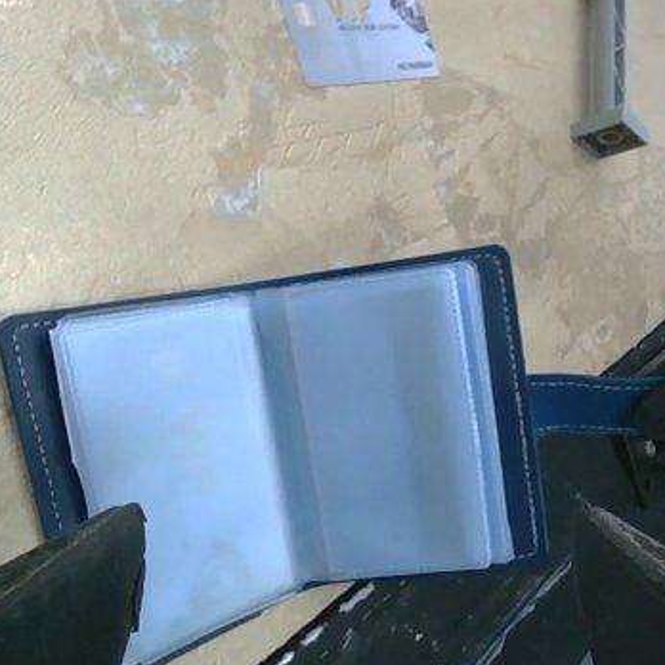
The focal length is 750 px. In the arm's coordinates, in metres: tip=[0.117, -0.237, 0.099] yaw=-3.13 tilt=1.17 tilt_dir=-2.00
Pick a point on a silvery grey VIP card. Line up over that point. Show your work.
Silvery grey VIP card: at (352, 2)
Spot straight below the gripper: (138, 518)
Offset right in the picture ≈ 0.077 m
Offset up in the picture ≈ 0.201 m
Picture right, in the arm's axes = (cos(yaw), sin(yaw)) = (cos(-3.13), sin(-3.13)) = (-1.000, -0.012)
Picture up, in the arm's axes = (-sin(yaw), cos(yaw)) = (0.012, -1.000)
Move = offset right * picture right + offset up * picture up = 0.077 * (-1.000, -0.012) + 0.201 * (0.012, -1.000) = (-0.075, -0.202) m
Target = tip + move = (0.117, -0.237) + (-0.075, -0.202) = (0.042, -0.439) m
Distance to move = sqrt((-0.075)^2 + (-0.202)^2) = 0.215 m
Lined up before the move (within 0.02 m)? 0.215 >= 0.02, so no
